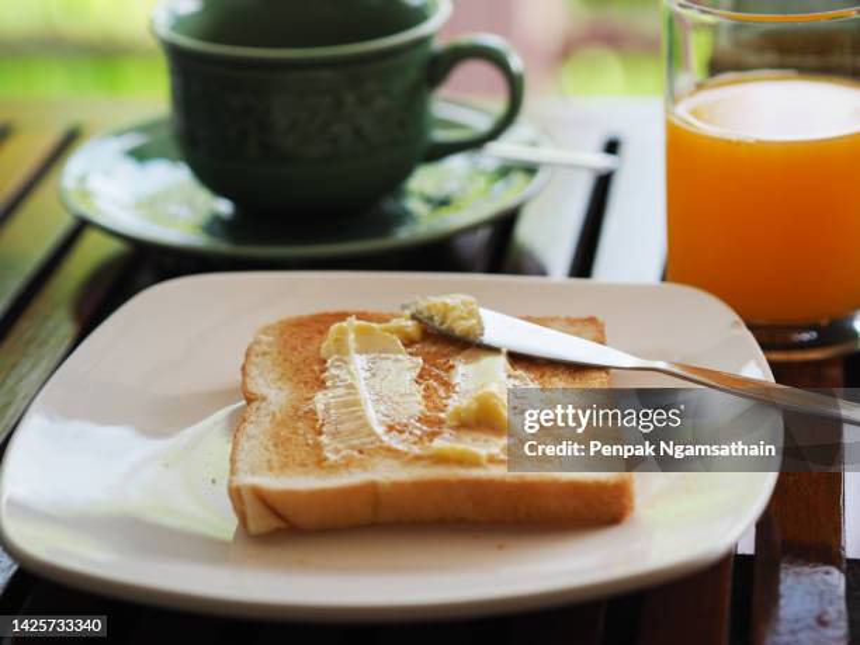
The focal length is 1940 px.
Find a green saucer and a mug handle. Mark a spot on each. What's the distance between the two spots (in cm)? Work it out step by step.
Green saucer: at (210, 224), depth: about 62.1 cm
Mug handle: at (495, 59), depth: about 63.1 cm
Offset across the image: about 10.7 cm
Depth offset = 63.1 - 62.1 = 1.0 cm
Distance = sqrt(offset across the image^2 + depth offset^2) = sqrt(10.7^2 + 1.0^2) = 10.7 cm
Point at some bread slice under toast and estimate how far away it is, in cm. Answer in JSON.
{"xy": [384, 478], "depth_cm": 44.3}
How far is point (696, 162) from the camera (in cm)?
54.3
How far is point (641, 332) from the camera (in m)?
0.522
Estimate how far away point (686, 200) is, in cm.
55.1
